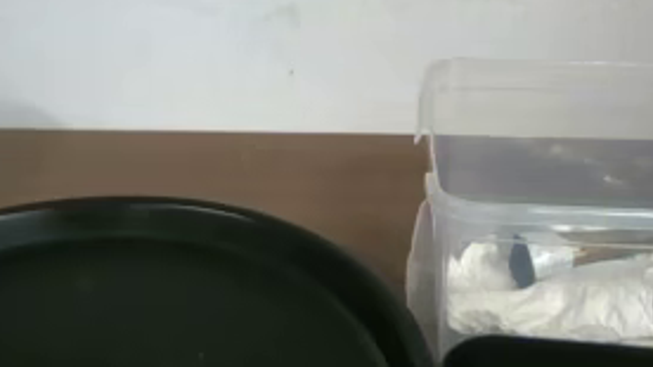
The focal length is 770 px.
The camera sees the spot at x=422, y=261 at a depth of 37 cm.
The spot at x=173, y=171 sits 57 cm from the camera.
Seen from the camera, the spot at x=599, y=330 lies at a depth of 32 cm.
The camera's distance to the spot at x=209, y=36 comes out to 60 cm.
Along the camera's viewing axis, the spot at x=173, y=221 is 48 cm out.
